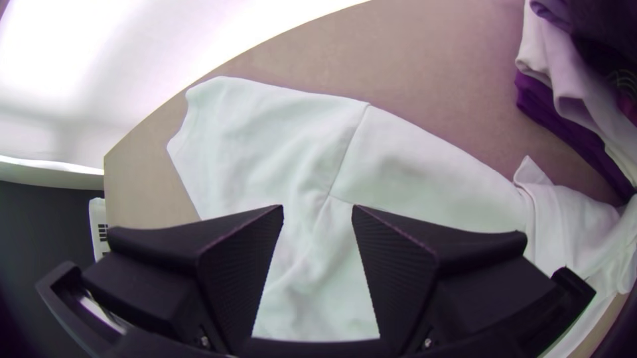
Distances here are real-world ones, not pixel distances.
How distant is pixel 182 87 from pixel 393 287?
34.6cm

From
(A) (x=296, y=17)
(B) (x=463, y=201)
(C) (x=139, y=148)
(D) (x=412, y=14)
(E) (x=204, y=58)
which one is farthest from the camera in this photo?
(C) (x=139, y=148)

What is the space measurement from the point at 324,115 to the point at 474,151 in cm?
12.5

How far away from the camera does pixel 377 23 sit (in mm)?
181

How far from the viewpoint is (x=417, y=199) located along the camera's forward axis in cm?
15.6

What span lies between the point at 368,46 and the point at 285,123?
102mm

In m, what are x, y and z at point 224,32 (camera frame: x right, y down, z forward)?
(-0.129, -0.164, 0.262)

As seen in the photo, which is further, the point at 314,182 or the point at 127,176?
the point at 127,176

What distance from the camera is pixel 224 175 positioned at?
0.227m

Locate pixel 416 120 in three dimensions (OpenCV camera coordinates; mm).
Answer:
(74, -24, 162)

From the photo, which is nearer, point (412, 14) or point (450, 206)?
point (450, 206)

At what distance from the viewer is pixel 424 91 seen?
6.36 inches

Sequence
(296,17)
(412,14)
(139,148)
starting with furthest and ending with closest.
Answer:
(139,148)
(296,17)
(412,14)

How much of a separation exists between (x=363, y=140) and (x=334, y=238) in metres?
0.083

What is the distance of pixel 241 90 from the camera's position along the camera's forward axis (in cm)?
23.0

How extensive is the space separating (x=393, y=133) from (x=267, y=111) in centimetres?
11.9

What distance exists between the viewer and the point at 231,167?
225 mm

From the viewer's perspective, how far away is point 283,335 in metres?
0.182

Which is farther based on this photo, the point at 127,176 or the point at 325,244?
the point at 127,176

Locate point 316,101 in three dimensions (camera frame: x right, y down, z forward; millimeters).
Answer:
(-3, -44, 195)

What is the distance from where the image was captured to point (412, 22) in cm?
16.9

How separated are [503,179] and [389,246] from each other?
131 millimetres

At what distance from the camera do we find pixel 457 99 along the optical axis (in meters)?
0.151
